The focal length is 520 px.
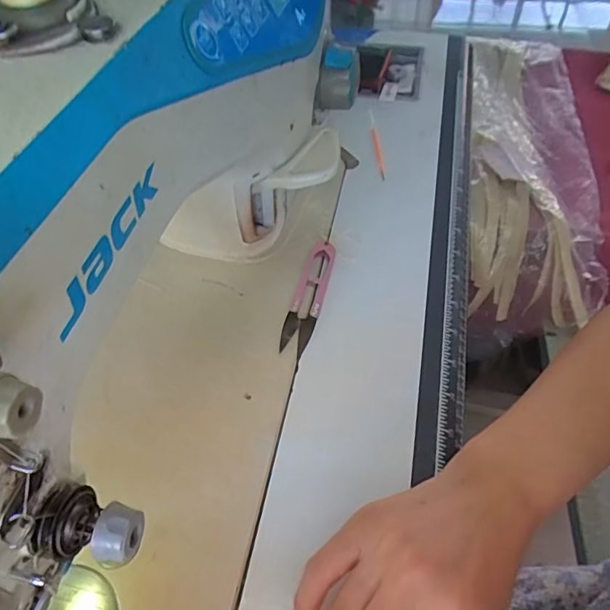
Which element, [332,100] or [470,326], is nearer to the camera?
[332,100]

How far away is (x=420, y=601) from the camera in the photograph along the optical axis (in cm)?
21.0

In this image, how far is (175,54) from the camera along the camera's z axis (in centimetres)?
20.3

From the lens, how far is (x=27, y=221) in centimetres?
14.5

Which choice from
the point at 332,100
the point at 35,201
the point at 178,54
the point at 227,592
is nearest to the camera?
the point at 35,201

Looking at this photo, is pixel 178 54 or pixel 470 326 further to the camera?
pixel 470 326

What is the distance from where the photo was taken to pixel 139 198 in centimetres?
19.7

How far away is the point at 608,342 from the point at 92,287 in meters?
0.290

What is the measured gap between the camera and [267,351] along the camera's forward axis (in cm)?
35.7

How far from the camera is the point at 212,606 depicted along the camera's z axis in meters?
0.265

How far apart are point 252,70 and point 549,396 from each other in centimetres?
23.0

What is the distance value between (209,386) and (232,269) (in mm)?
101

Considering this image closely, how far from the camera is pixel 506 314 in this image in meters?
0.692

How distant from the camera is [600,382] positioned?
28.8cm

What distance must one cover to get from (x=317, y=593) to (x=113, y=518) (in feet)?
0.376

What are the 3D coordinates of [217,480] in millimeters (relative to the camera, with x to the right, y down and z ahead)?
(-51, 103, 303)

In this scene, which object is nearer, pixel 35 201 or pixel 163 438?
pixel 35 201

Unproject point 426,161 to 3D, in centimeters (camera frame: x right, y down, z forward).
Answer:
(11.3, -13.3, 48.0)

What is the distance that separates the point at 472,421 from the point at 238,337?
0.779m

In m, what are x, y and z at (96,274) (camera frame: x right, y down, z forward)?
(-0.072, -0.010, 0.179)

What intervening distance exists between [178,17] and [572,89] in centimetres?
71.5

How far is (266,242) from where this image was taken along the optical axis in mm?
398

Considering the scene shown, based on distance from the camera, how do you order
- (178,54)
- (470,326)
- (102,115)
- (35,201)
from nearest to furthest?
(35,201) → (102,115) → (178,54) → (470,326)
